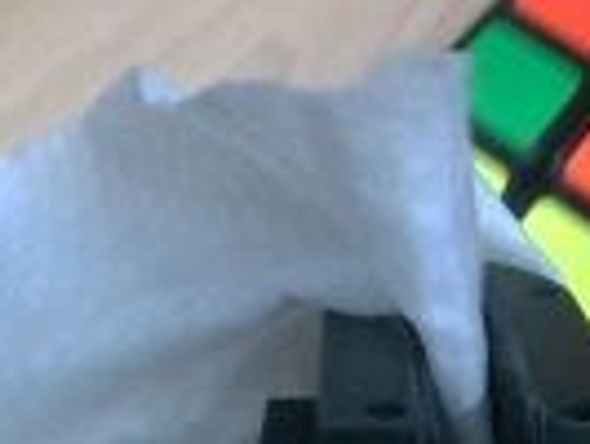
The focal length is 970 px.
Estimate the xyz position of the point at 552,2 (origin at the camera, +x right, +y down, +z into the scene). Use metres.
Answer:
(0.034, -0.028, 0.127)

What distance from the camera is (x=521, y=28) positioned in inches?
4.93

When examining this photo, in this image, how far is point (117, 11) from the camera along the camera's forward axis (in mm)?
195

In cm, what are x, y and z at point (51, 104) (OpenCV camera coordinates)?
(-4.5, -2.1, 18.5)

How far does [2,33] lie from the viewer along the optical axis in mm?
192

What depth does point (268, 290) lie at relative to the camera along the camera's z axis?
0.284 ft

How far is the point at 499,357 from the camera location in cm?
7.4

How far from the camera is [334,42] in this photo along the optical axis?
19.5 centimetres

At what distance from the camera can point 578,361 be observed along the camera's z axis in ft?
0.227

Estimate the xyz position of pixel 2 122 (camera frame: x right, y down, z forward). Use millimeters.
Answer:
(-53, -18, 182)

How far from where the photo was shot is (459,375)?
0.237 feet

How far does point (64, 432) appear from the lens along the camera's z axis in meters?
0.102
